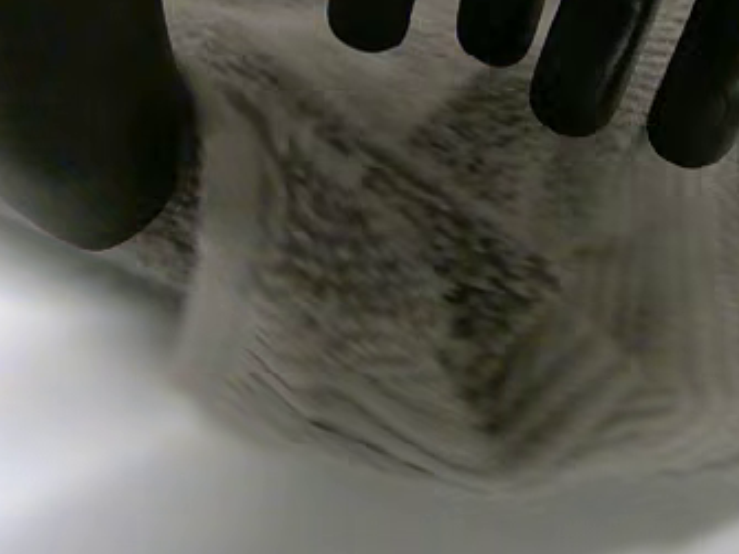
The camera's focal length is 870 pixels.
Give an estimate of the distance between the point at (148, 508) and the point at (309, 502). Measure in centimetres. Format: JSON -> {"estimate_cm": 2.5}
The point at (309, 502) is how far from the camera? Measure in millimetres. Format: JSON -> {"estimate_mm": 146}
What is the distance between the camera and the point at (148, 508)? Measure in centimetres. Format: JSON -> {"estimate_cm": 14.0}
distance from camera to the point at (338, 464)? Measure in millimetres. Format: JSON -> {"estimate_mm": 151}
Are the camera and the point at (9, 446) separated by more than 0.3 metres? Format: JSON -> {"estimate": false}
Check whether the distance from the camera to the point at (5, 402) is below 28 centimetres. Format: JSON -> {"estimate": true}
